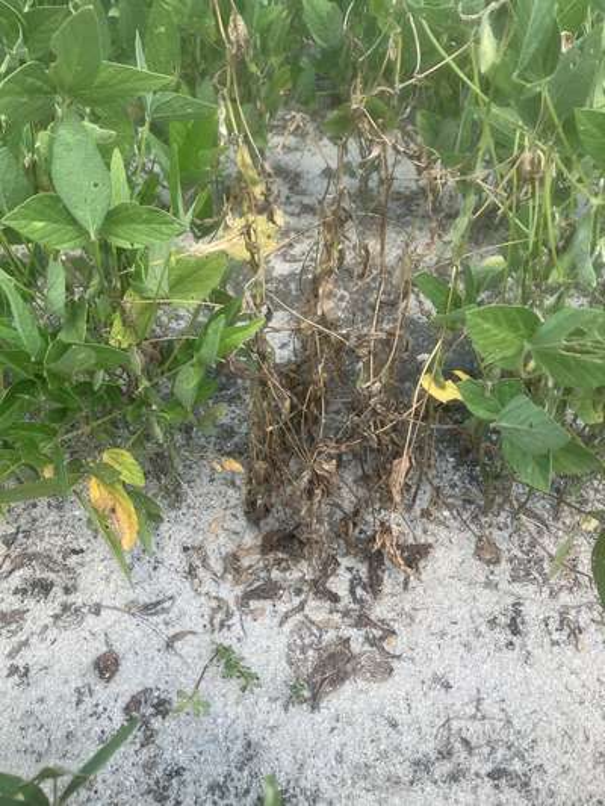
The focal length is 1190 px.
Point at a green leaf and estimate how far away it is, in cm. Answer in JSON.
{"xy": [80, 176], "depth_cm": 93.4}
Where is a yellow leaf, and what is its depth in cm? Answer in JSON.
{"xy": [115, 510], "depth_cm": 110.0}
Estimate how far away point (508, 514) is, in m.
1.204
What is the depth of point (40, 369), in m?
1.021
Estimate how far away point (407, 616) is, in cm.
114.7
